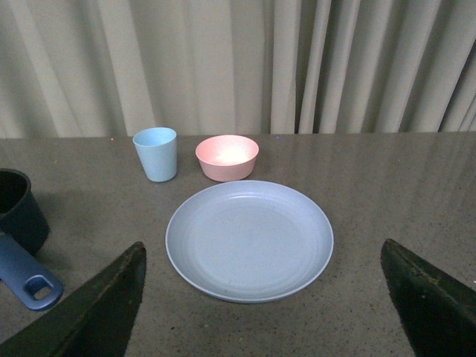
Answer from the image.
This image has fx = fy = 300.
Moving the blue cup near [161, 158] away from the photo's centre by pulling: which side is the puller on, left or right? Left
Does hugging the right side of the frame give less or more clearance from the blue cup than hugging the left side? More
